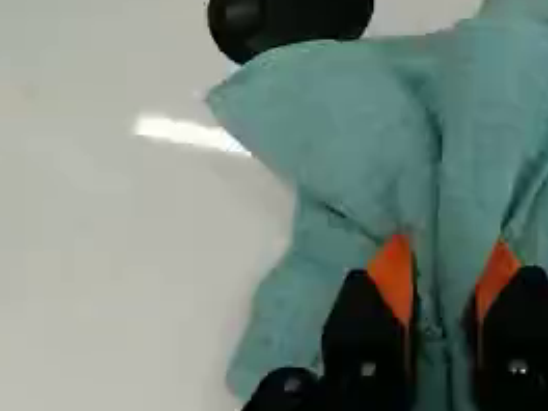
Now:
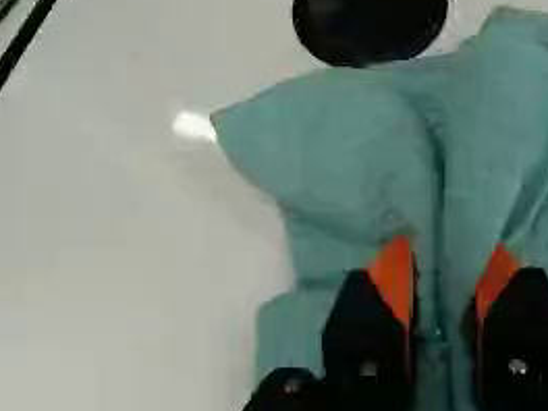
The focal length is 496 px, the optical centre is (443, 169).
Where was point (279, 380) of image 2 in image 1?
on the gripper
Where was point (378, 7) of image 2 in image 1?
[300, 3]
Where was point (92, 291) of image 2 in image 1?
out of view
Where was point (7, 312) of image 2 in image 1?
out of view
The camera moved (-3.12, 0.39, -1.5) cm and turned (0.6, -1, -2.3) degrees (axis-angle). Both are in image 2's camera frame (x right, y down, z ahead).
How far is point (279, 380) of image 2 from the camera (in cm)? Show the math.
Same point in image 1: it moves with the camera, so can't triangulate
Depth ≈ 12.3 cm
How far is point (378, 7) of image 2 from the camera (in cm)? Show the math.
Same point in image 1: (300, 3)
Lens distortion: small
Without the rotation = (300, 3) rotated by (-0.6, 1, 2.3) degrees = (316, 4)
Parallax in x = 316 − 378 = -62 px
Pixels from centre = 316 − 443 = -127 px
Depth = (focal length × move right − pixels from centre × move ahead) ÷ parallax = (496 × (-3.12) − (-127) × (-1.5)) ÷ (-62) = (-1547.52 − 190.5) ÷ (-62) = -1738.02 ÷ (-62) = 28.0 cm
